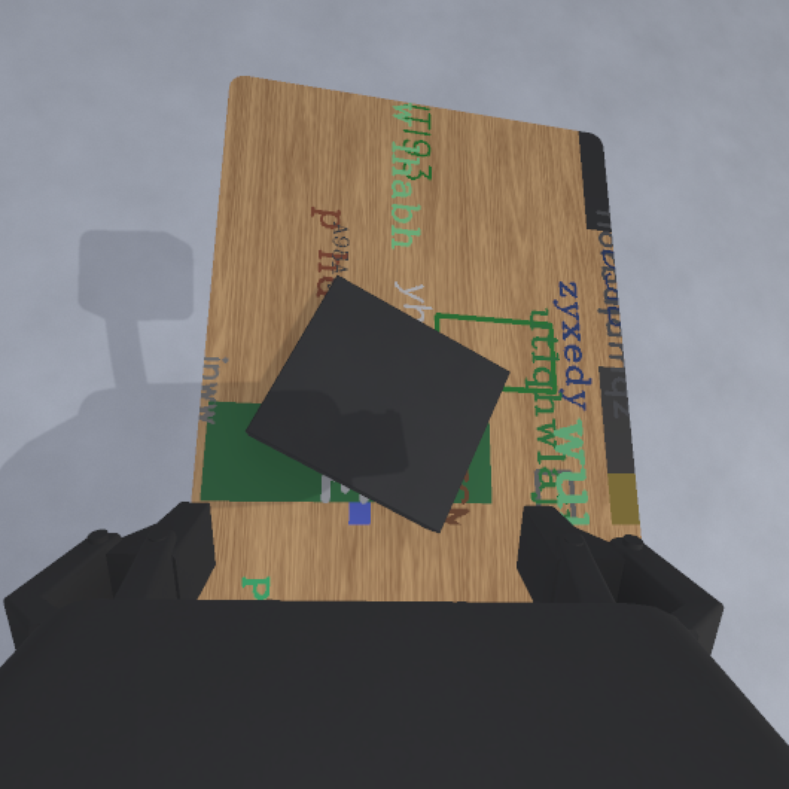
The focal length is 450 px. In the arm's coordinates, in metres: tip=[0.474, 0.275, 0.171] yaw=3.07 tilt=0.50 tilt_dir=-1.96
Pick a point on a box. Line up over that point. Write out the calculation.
Box: pixel (381, 405)
Going straight down, the gripper lands at: (331, 511)
Gap right in the picture ≈ 0.024 m
Gap up in the picture ≈ 0.058 m
Picture right, in the arm's axes = (cos(yaw), sin(yaw)) = (cos(3.07), sin(3.07)) = (-0.997, 0.072)
Picture up, in the arm's axes = (-sin(yaw), cos(yaw)) = (-0.072, -0.997)
Move = gap right × picture right + gap up × picture up = 0.024 × (-0.997, 0.072) + 0.058 × (-0.072, -0.997) = (-0.028, -0.056) m
Target = tip + move = (0.474, 0.275) + (-0.028, -0.056) = (0.446, 0.219) m
Length of the move = √((-0.028)² + (-0.056)²) = 0.063 m
Lined up to begin with (within 0.02 m)? 0.063 ≥ 0.02, so no
